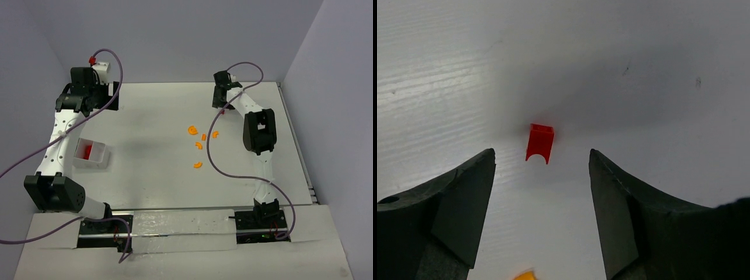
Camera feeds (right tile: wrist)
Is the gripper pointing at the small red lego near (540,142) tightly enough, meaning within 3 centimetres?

yep

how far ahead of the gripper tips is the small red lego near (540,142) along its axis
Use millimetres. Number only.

20

